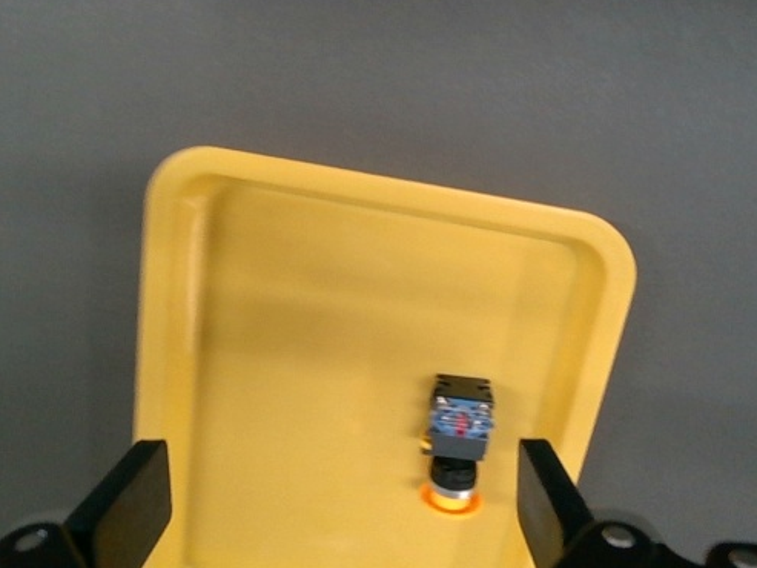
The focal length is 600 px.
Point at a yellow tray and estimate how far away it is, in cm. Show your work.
Position in the image: (310, 293)
Edge pixels: (138, 380), (599, 401)
Span in pixels = √((599 − 138)² + (401 − 380)²) = 461 px
True span ≈ 26.8 cm
Depth = focal length × true span / span in pixels = 600 × 26.8 / 461 = 34.9 cm
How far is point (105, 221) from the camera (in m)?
0.366
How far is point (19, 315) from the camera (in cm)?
39.0
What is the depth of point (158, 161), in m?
0.351
